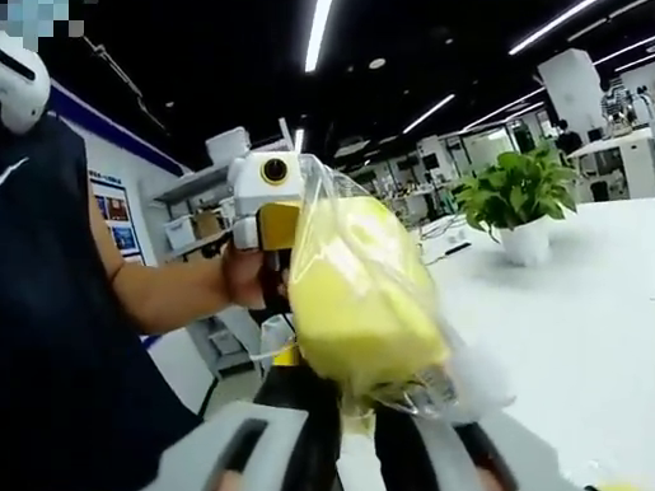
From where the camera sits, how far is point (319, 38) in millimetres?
1998

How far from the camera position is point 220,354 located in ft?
8.61

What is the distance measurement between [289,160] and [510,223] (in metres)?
0.61

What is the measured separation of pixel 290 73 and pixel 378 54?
1153mm

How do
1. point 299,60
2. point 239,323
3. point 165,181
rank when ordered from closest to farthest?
1. point 239,323
2. point 299,60
3. point 165,181

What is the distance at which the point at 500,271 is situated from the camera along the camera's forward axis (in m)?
0.65

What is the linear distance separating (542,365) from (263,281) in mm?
419

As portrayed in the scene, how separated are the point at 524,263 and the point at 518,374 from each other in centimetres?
41.4

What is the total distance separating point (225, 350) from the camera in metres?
2.57

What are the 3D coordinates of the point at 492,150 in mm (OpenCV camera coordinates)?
(3305, -1871, 4398)

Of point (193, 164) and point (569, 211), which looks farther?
point (193, 164)

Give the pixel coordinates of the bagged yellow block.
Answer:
[363,302]

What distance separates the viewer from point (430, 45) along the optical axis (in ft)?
8.65

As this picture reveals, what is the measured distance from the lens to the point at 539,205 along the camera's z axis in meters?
0.50

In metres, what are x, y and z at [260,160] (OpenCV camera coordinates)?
(-0.065, -0.079, 0.240)

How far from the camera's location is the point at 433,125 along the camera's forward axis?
16.858 ft

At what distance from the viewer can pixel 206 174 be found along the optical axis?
218.8 cm

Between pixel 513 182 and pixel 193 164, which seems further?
pixel 193 164
